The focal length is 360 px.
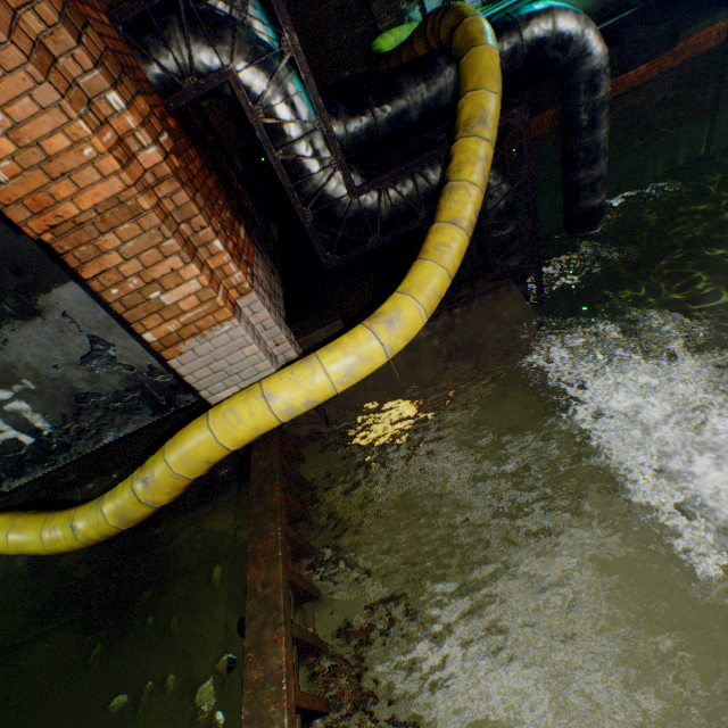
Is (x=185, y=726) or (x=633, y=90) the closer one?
(x=185, y=726)

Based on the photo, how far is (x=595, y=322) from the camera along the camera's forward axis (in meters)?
7.52

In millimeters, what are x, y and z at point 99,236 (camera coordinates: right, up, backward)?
(-1635, 791, -2250)

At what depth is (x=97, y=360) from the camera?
3451 mm

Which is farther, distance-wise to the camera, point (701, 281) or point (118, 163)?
point (701, 281)

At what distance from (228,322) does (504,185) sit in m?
3.76

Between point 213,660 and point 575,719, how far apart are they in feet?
7.81

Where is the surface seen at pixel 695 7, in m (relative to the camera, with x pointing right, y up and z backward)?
(9.29, 10.00, -10.20)

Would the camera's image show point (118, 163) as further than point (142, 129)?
No

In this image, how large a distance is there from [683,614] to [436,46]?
6032mm

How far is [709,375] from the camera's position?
7941 millimetres

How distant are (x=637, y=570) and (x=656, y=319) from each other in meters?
9.67

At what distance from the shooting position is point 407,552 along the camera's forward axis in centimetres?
271

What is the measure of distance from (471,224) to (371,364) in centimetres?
174

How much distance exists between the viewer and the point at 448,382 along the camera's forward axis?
348 centimetres

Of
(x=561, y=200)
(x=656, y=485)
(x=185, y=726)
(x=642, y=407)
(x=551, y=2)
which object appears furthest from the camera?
(x=561, y=200)

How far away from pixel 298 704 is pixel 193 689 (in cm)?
136

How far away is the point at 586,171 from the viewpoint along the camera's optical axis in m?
5.62

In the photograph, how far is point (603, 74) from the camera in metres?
4.88

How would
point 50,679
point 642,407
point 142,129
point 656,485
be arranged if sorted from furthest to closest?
point 642,407, point 656,485, point 50,679, point 142,129

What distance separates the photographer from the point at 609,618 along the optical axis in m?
2.14

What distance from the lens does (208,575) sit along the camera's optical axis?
322 centimetres

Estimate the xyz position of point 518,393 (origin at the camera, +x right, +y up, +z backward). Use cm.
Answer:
(134, -25, -317)
